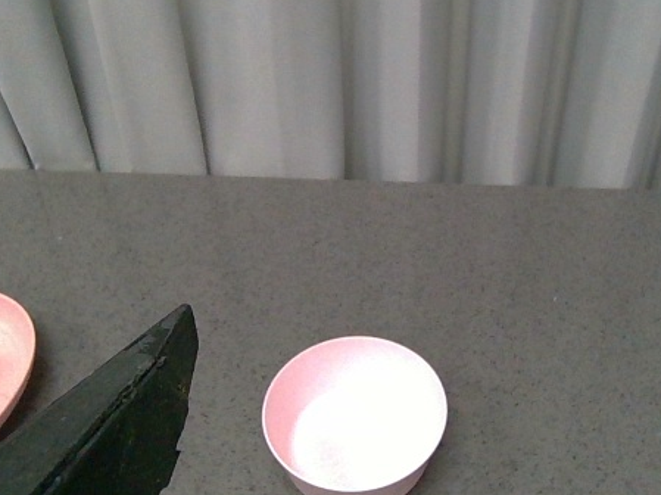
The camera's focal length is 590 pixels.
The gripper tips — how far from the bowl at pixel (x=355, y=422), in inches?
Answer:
about 14.1 in
